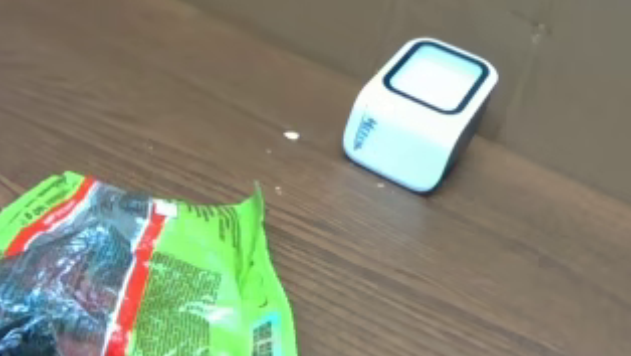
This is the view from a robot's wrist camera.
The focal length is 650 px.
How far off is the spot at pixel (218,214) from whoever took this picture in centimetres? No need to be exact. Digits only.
38
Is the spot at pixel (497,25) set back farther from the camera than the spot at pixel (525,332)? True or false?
true
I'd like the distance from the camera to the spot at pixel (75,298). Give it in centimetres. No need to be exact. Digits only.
31
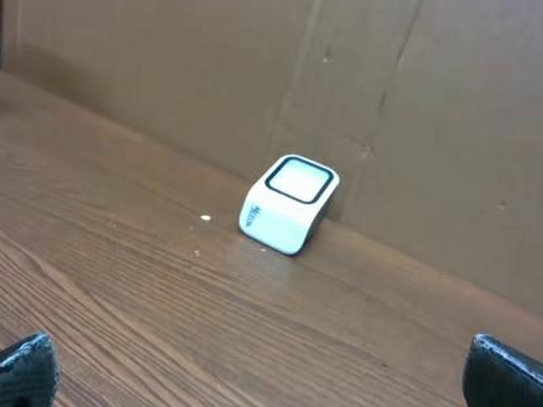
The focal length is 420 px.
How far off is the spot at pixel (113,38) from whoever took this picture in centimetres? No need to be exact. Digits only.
78
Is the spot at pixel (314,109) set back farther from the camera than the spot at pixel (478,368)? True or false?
true
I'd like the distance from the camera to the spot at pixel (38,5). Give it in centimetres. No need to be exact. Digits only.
85
